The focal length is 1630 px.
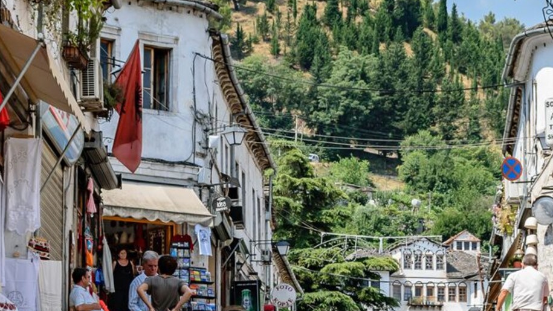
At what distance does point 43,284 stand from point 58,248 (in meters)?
4.35

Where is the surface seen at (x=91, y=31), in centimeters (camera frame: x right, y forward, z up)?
(-281, 2479, 189)

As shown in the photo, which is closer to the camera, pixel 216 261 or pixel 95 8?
pixel 95 8

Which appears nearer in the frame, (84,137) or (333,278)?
(84,137)

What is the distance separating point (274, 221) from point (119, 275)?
126 feet

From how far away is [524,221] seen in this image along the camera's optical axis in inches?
1665

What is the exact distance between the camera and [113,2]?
90.6ft

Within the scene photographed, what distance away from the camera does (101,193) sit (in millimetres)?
33376

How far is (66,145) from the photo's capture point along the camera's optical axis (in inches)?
935

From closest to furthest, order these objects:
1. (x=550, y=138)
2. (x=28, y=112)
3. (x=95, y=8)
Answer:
(x=28, y=112) → (x=95, y=8) → (x=550, y=138)

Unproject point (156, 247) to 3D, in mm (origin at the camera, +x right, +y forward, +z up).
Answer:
(-2884, 39297, -2214)

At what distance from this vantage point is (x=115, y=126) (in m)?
39.1

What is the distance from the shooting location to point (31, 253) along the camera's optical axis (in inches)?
788

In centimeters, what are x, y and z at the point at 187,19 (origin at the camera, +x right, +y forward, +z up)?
(-225, 4132, 345)

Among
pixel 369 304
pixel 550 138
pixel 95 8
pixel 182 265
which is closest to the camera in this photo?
pixel 95 8

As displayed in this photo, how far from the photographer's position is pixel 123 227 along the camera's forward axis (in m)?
38.5

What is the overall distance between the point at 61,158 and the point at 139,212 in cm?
1304

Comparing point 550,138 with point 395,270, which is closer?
point 550,138

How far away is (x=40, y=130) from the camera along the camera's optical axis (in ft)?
71.2

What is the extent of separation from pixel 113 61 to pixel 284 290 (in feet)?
92.2

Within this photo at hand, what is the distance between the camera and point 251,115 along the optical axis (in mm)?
51240

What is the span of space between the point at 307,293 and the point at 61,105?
50.8 meters

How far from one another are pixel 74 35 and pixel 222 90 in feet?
69.7
